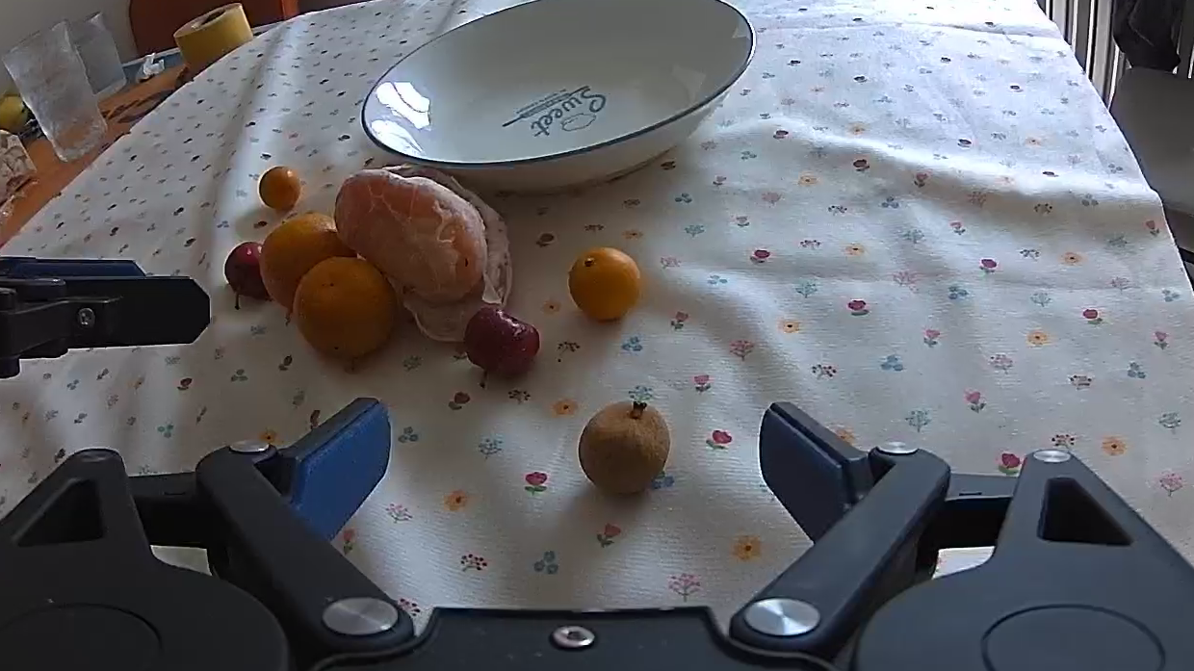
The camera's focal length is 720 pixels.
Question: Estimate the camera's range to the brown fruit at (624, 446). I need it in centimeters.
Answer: 19.1 centimeters.

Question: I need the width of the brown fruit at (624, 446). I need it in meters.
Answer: Maybe 0.025 meters.

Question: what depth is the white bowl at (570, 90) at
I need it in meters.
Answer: I'd say 0.406 meters.

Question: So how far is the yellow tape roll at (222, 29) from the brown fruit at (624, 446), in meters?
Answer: I get 0.648 meters.

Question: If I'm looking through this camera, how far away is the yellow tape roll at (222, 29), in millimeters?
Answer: About 650 millimeters.

